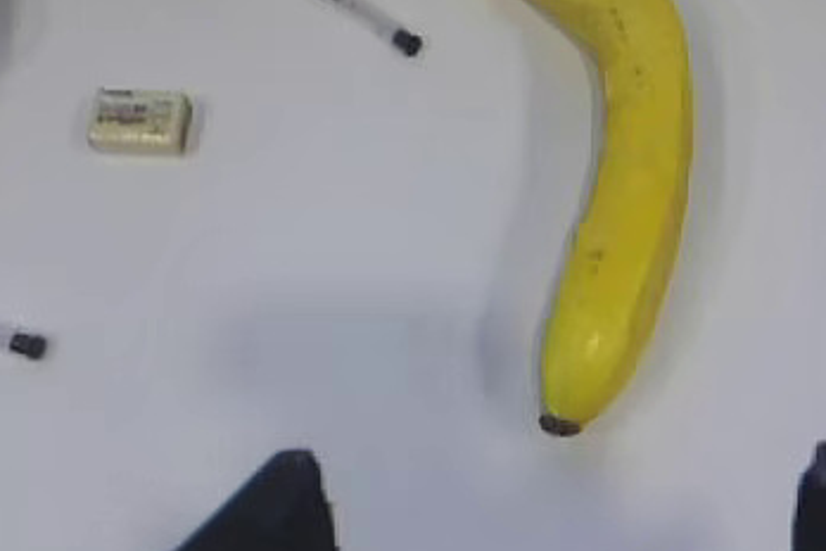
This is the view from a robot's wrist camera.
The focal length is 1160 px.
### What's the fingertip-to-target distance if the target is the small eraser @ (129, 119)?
13.7 inches

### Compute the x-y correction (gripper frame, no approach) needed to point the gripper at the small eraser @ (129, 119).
left by 5.8 inches and down by 2.5 inches

